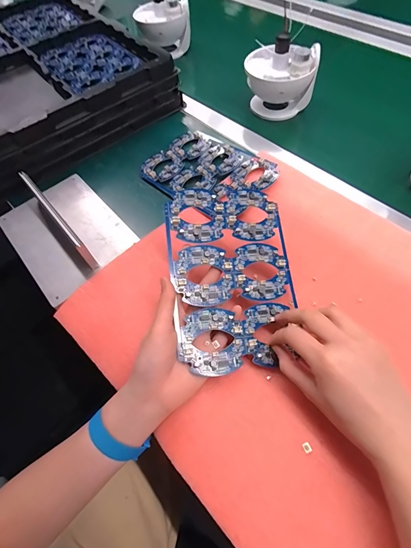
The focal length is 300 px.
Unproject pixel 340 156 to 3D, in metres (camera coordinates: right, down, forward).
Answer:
(0.313, -0.272, 0.693)

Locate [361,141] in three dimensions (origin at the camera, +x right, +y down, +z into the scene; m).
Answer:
(0.352, -0.300, 0.676)

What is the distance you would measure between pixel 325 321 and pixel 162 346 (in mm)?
148

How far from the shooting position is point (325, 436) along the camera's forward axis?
27.8cm

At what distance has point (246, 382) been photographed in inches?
12.10

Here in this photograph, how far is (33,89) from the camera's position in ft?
1.79

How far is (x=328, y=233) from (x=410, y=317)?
139mm

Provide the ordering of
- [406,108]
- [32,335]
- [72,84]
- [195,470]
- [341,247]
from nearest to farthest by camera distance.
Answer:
[195,470]
[341,247]
[72,84]
[406,108]
[32,335]

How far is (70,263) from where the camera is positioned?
403mm

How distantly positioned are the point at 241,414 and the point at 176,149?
416mm

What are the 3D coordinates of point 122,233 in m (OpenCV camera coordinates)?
(-0.117, -0.057, 0.423)

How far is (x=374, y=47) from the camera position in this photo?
0.58m

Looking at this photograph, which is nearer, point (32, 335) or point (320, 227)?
point (320, 227)

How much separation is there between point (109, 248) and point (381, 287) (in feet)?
1.15

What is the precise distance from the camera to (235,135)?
0.63 metres

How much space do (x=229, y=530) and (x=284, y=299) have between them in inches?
8.57

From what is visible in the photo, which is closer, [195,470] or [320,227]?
[195,470]

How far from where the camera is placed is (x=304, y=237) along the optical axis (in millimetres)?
396

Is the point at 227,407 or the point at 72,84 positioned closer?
the point at 227,407

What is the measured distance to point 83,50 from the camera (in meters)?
0.58

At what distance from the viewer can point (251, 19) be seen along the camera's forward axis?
2.540ft

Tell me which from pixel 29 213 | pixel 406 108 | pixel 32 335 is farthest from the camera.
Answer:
pixel 32 335

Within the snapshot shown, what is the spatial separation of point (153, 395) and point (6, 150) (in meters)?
0.41
